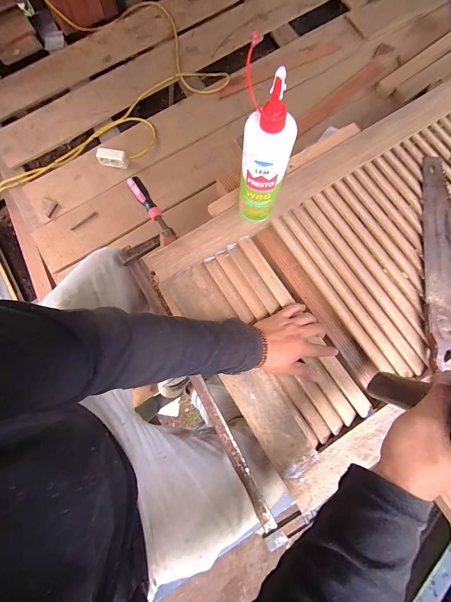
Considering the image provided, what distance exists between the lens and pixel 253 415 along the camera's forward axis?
431 millimetres

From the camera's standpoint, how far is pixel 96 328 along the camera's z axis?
25.0 cm

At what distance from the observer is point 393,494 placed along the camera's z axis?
0.24m

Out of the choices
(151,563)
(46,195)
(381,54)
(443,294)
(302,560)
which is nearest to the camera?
(302,560)

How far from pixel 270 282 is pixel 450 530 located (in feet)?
4.69

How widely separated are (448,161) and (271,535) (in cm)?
75.4

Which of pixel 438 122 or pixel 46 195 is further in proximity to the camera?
pixel 46 195

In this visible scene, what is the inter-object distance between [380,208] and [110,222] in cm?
89.4

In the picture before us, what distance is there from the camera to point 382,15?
1170mm

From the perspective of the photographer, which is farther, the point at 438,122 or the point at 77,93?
the point at 77,93

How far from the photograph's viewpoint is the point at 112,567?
300 mm

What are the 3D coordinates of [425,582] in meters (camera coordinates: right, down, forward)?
(0.802, 1.127, 1.044)

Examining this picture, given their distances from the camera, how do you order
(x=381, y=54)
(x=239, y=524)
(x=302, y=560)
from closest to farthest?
(x=302, y=560), (x=239, y=524), (x=381, y=54)

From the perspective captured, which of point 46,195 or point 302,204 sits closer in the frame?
point 302,204

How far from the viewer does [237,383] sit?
17.43 inches

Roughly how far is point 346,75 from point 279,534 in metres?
1.54

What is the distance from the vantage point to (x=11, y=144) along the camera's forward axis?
1052 mm

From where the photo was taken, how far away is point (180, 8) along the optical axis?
114.6 cm

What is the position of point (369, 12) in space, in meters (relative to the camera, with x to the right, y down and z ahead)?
(0.654, -1.312, 1.189)

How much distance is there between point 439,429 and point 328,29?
1648mm

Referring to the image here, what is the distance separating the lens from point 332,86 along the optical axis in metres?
1.09

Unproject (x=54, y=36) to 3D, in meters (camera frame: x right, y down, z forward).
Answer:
(-0.747, -1.151, 1.137)

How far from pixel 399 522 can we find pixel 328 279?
35.1 cm
